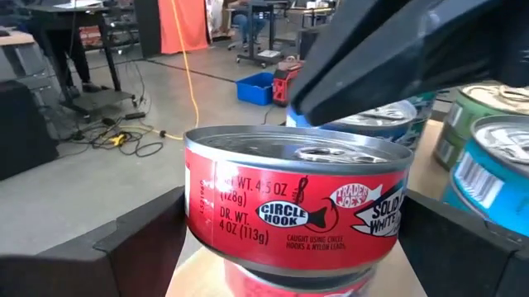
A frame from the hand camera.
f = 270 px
Question: Compared with the right side of the image, does the left side show less or more of the silver lid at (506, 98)?
Answer: Less

Question: In the camera's view, shifting the gripper which way, right or left, would narrow the sideways gap to the silver lid?
Answer: Right

